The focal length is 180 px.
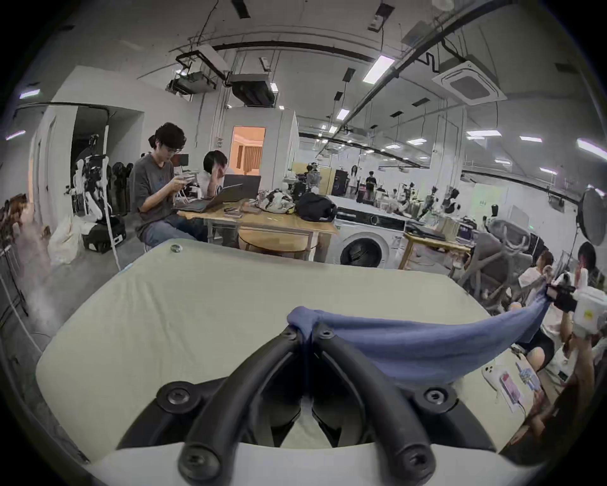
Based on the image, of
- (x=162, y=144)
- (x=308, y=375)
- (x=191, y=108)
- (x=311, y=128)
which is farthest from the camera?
(x=311, y=128)

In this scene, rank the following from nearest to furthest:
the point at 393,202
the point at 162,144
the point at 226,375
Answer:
the point at 226,375 → the point at 162,144 → the point at 393,202

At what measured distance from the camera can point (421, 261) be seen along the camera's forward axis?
9.396 ft

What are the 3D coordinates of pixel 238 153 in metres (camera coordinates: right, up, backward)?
(-2.238, 3.114, -5.460)

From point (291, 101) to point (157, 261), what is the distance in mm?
8268

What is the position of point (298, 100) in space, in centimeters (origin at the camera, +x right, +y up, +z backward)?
(-22.1, 612.7, -611.3)

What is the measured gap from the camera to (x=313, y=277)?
0.856 m

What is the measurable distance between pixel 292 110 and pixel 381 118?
4686 mm

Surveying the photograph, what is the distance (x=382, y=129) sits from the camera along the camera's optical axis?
693.3 cm

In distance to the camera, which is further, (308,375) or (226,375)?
(226,375)

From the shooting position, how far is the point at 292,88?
5649 mm

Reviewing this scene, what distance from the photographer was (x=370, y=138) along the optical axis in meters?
7.187

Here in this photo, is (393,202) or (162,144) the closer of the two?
(162,144)

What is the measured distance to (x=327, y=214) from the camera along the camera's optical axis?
1.216 metres

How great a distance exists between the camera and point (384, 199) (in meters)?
1.339

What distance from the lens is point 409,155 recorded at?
6.699m

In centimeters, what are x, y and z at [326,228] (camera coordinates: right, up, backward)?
(13.9, 9.3, -108.4)

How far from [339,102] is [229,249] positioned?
27.047ft

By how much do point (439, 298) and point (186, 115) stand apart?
6.609 metres

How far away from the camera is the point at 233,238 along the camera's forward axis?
5.122 ft

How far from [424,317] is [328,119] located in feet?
27.875

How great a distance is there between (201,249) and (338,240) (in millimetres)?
918

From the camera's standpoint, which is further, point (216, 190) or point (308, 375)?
point (216, 190)
